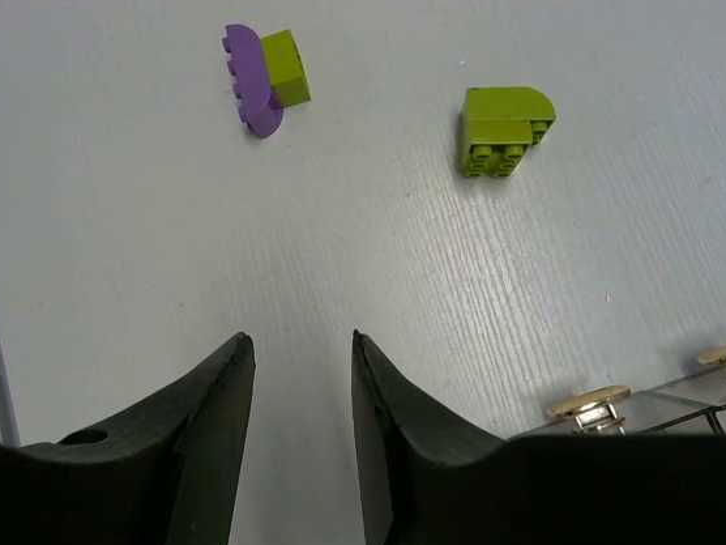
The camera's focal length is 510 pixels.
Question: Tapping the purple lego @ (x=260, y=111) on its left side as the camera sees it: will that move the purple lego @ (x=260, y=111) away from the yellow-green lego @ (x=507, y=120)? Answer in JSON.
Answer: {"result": "no"}

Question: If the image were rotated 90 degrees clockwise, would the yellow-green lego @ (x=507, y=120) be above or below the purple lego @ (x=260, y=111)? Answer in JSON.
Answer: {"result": "below"}

